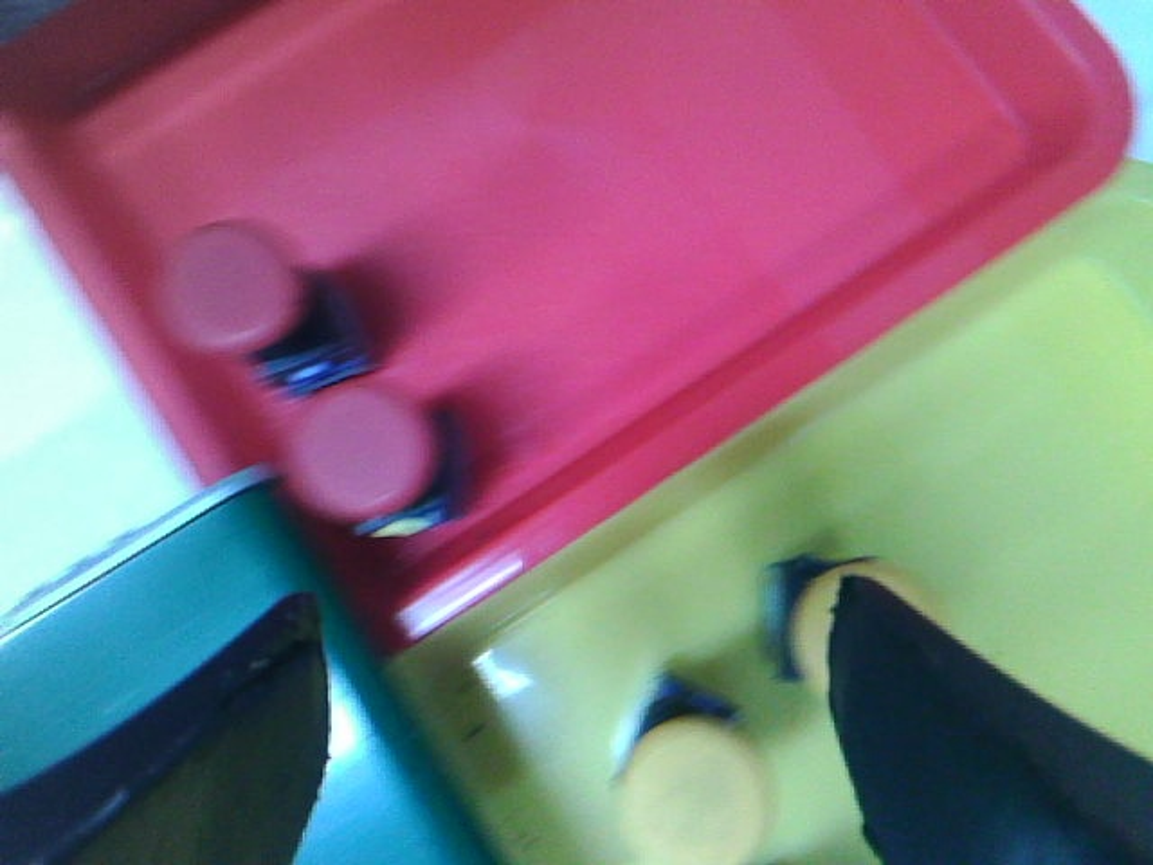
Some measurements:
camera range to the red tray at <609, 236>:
32.5 centimetres
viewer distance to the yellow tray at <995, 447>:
30.7 centimetres
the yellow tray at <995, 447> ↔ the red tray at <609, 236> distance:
15.3 centimetres
